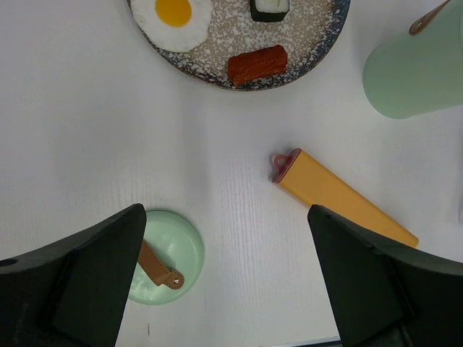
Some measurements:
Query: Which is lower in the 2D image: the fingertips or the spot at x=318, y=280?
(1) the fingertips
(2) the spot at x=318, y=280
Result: (2)
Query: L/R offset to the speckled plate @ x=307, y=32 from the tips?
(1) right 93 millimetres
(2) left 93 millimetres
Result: (1)
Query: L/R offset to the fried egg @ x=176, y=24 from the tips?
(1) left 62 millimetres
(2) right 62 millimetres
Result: (1)
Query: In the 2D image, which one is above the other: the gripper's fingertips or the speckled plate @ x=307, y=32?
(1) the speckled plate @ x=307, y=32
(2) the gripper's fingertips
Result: (1)
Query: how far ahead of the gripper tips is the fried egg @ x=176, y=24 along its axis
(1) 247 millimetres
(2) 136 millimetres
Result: (1)
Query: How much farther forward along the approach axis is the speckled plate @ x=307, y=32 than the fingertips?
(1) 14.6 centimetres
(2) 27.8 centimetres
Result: (2)
